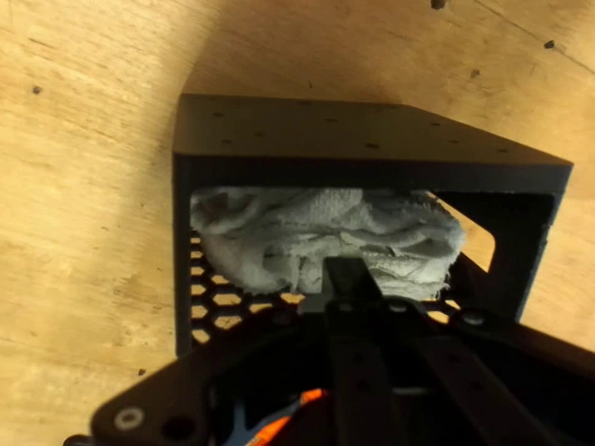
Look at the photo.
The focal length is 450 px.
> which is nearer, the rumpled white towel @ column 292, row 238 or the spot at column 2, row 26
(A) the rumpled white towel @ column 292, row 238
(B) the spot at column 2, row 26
A
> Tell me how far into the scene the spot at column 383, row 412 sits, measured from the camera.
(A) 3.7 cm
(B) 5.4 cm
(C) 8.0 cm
C
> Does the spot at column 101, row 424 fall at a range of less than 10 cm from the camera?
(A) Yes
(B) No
A
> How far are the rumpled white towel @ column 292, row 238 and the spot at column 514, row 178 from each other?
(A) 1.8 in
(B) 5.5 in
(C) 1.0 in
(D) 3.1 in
D
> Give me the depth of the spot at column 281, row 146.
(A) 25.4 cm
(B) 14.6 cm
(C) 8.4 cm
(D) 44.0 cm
B
